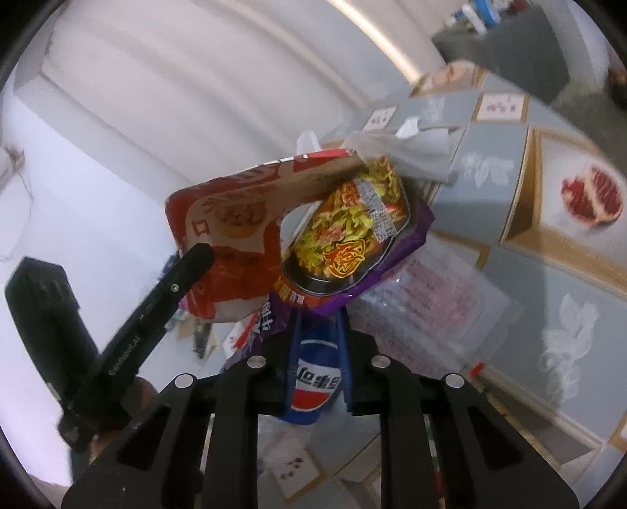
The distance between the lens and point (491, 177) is 6.8 inches.
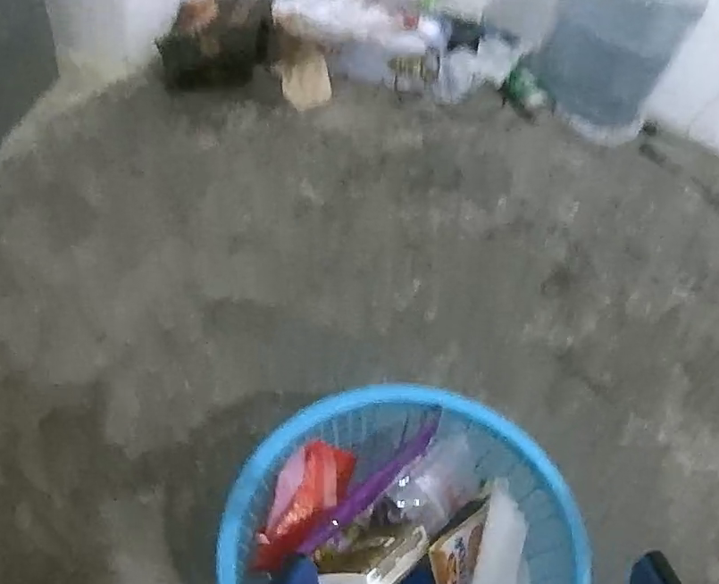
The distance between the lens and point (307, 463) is 14.8 inches.
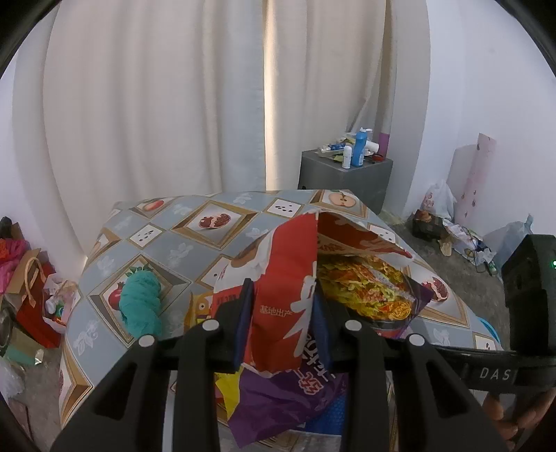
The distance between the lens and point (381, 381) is 1.8 inches.
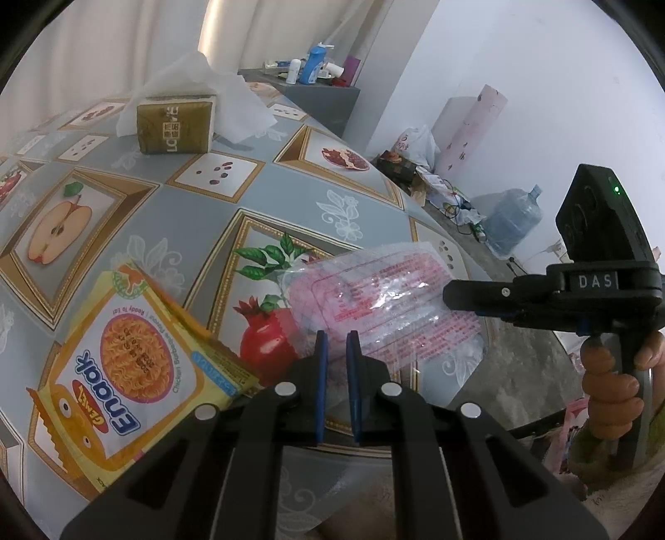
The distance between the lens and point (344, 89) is 37.5 inches.
